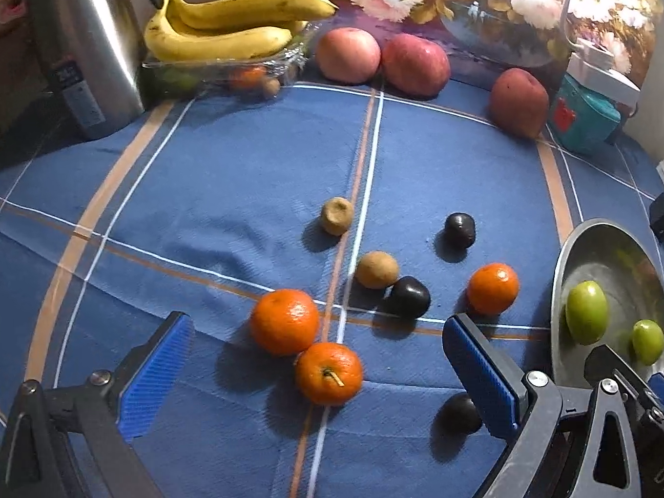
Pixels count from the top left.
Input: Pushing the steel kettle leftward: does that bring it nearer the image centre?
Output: no
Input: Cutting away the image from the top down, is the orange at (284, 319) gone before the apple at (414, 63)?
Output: no
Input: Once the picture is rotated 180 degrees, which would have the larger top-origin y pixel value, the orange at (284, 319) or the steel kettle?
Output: the steel kettle
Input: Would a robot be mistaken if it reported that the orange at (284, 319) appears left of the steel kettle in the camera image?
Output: yes
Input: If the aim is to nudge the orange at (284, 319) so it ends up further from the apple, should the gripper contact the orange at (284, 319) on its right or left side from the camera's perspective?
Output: right
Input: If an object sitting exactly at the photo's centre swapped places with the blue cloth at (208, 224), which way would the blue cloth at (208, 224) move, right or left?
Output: right
